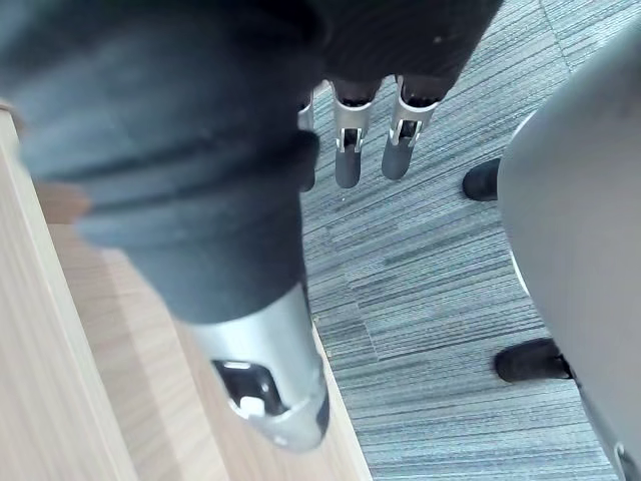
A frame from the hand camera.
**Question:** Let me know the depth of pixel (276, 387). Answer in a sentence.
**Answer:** Its depth is about 2.2 in.

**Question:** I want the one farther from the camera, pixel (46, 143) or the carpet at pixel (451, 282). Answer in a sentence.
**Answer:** That's the carpet at pixel (451, 282).

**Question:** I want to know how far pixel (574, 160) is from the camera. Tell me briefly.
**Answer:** Approximately 5.0 in.

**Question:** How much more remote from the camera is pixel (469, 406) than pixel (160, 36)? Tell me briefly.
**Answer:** Approximately 22.3 in.

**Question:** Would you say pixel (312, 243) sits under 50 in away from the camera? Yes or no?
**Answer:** Yes.

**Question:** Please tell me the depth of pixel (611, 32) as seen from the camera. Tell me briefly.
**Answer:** Around 17.6 in.

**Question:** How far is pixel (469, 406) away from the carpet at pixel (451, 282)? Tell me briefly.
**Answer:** 9.9 in or so.

